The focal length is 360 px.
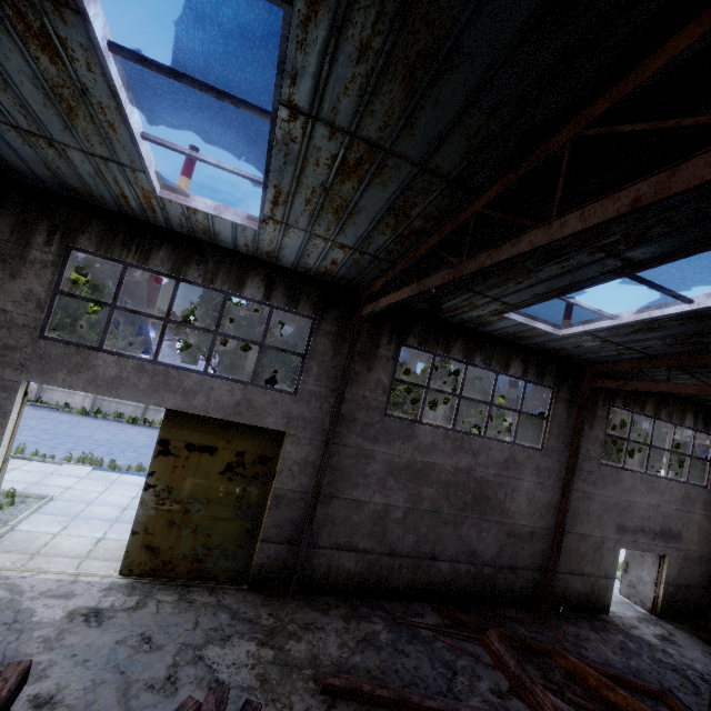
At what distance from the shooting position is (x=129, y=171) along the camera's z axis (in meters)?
6.22

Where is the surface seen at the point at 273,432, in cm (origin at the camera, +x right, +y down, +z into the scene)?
(-207, 196, 902)

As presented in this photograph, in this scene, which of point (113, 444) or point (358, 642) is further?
point (113, 444)

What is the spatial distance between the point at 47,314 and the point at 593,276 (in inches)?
428

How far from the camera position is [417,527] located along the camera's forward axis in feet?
32.6

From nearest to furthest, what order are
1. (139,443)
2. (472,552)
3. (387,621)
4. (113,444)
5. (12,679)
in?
(12,679), (387,621), (472,552), (113,444), (139,443)

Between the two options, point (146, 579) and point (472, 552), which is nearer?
point (146, 579)

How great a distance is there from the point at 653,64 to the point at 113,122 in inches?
249

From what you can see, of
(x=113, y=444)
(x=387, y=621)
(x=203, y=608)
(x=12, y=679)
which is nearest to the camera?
(x=12, y=679)

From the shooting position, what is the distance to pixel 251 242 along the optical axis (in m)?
7.99

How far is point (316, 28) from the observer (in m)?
3.26

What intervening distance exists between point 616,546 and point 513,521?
14.4ft

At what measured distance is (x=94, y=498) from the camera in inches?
453

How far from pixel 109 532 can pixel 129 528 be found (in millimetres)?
538

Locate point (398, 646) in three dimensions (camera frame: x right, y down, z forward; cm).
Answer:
(96, 653, 799)

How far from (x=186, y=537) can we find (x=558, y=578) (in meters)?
11.2

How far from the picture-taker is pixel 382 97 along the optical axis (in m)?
3.80

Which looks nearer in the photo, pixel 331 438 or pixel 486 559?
pixel 331 438

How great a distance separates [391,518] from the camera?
9703mm

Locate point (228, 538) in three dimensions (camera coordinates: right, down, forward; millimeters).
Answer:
(-3108, 4466, 8688)

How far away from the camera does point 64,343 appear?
763cm

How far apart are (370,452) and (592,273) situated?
6433mm

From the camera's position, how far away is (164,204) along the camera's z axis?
23.4 ft
